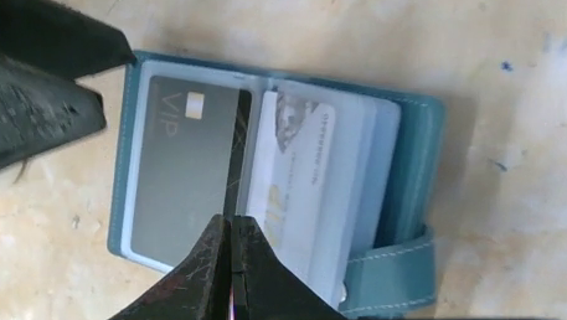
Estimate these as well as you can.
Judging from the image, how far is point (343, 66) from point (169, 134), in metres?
about 0.083 metres

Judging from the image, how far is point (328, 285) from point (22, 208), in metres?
about 0.227 metres

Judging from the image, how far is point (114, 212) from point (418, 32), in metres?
about 0.162 metres

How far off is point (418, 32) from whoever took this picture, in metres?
about 0.200 metres

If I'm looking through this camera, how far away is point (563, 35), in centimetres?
about 17.8 centimetres

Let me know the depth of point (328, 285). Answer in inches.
about 7.2 inches

